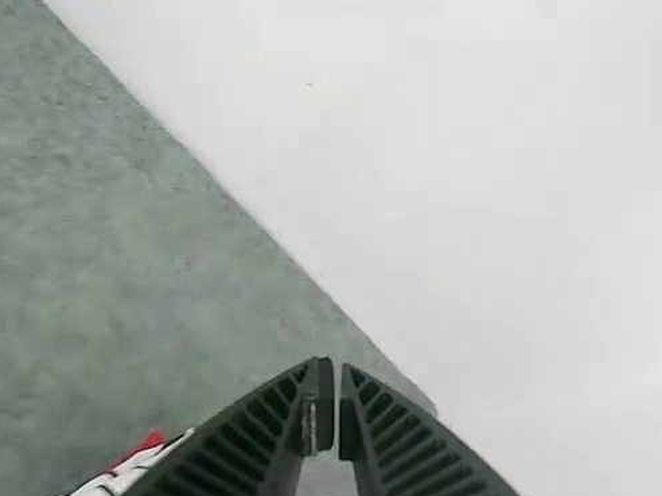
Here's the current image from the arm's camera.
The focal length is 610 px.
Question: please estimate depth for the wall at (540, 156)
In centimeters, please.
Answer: About 46.7 cm

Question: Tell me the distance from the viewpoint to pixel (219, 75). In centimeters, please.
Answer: About 51.3 cm

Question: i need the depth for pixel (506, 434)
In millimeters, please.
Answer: About 648 mm

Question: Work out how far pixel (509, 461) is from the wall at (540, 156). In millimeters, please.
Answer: About 377 mm

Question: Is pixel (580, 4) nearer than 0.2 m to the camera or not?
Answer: No

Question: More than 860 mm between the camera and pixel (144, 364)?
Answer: No

